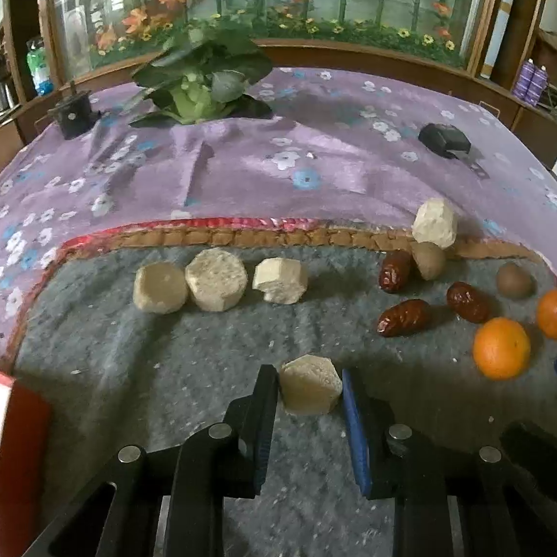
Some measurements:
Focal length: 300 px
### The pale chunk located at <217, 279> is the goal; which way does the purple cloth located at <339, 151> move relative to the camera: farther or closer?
closer

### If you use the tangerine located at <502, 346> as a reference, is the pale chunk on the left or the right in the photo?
left

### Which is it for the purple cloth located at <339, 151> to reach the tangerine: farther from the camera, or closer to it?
closer

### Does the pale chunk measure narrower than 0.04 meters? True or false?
true

